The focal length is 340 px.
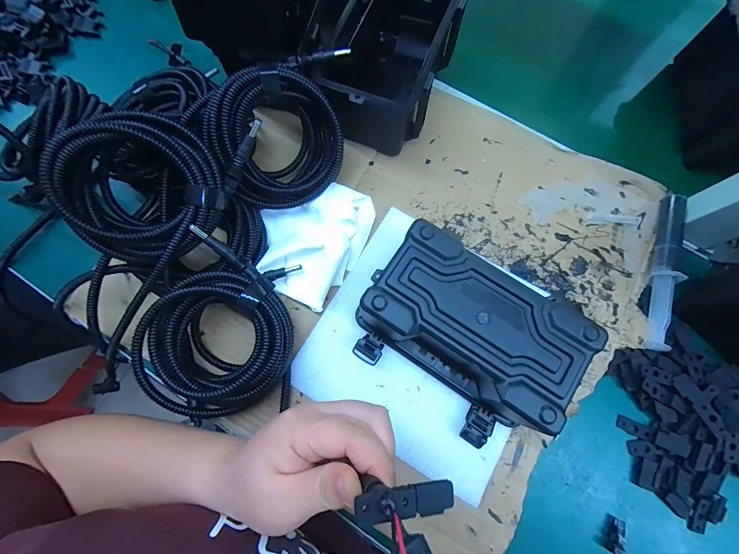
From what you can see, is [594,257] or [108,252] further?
[594,257]

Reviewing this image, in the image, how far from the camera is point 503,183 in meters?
0.366

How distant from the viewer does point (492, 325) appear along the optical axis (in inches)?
9.40

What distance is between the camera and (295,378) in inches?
12.06

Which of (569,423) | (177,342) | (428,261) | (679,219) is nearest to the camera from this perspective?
(428,261)

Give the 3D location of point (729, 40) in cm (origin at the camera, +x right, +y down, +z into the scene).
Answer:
(36.9, -24.3, 34.4)

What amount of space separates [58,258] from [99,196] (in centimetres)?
19.4

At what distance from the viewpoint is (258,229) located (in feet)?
1.084

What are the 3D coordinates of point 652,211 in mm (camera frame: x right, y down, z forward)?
(298, -70, 354)

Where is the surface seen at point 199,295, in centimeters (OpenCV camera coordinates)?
(-14.1, 1.5, 27.8)

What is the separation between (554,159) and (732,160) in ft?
0.584

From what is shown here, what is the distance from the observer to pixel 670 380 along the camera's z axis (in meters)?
0.301

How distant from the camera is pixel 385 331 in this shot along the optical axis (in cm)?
30.8

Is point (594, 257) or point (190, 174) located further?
point (594, 257)

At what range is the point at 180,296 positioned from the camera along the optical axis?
0.893 feet

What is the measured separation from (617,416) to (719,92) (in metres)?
0.357

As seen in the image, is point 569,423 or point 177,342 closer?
point 177,342

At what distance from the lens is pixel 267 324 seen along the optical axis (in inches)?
10.97

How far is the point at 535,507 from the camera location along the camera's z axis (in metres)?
0.291

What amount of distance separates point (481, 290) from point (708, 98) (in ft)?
1.222

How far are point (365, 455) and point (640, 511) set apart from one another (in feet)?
0.933

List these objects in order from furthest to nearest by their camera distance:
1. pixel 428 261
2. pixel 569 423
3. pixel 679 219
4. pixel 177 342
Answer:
pixel 679 219, pixel 569 423, pixel 177 342, pixel 428 261

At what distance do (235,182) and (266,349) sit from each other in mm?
152
